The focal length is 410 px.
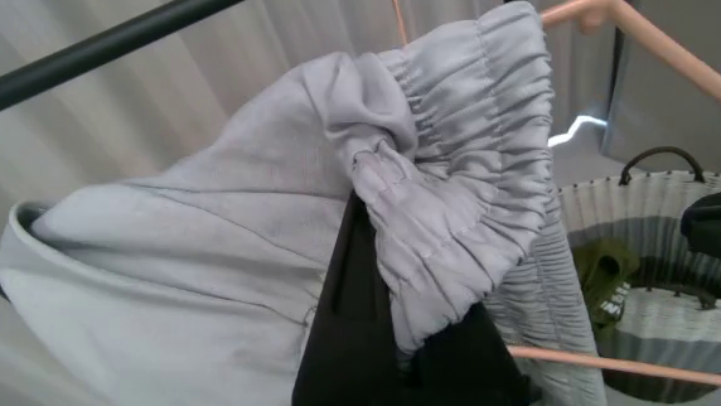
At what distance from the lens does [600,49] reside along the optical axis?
1.476 m

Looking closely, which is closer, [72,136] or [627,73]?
[72,136]

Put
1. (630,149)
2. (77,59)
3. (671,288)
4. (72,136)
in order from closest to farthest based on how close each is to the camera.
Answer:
(77,59), (671,288), (72,136), (630,149)

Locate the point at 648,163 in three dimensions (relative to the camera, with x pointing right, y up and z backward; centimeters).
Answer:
(62.9, 8.6, -90.6)

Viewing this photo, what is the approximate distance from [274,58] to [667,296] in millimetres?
985

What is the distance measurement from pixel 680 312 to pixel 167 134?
45.66 inches

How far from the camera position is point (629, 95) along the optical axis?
1455 mm

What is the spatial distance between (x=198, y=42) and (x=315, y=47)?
0.297 metres

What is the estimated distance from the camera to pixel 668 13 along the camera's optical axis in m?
1.213

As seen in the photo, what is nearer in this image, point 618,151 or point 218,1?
point 218,1

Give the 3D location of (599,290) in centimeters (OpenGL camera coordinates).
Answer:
(42.4, -15.7, -73.5)

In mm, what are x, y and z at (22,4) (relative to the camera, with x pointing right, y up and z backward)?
(-648, 381, -754)

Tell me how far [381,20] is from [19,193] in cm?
101.0

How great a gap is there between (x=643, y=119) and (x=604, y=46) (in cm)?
29.3

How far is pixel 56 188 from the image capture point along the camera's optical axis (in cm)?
96.1

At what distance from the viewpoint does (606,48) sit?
1484 mm

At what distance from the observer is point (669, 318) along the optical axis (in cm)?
75.1

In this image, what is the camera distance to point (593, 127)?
1.696 metres

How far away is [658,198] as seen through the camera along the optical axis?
921 mm

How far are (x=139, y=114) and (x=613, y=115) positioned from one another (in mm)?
1583

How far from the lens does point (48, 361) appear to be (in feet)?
3.922

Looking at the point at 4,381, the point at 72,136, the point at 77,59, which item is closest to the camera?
the point at 77,59

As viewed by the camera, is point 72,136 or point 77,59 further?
point 72,136
